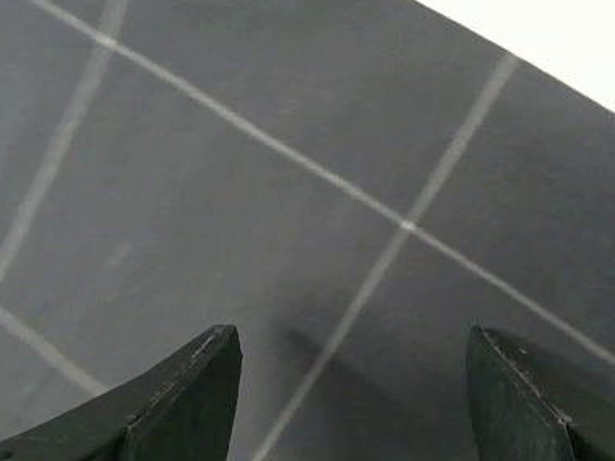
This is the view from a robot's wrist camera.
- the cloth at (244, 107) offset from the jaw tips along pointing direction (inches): 2
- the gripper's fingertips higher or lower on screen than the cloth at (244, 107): lower
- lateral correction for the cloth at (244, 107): left
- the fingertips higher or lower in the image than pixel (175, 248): lower
